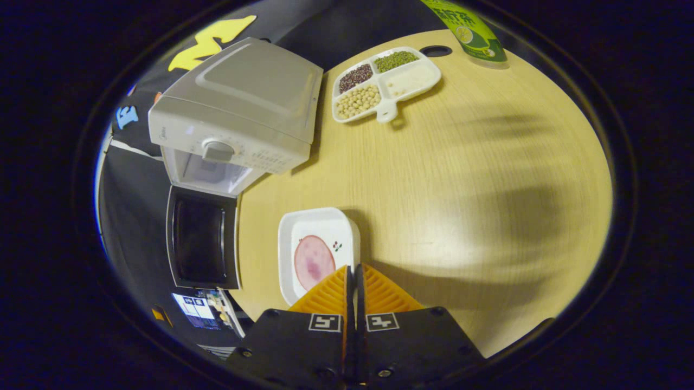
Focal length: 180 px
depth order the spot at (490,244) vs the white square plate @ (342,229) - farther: the white square plate @ (342,229)
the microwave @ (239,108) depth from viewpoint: 0.141m
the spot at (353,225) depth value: 0.155m
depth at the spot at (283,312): 0.066m
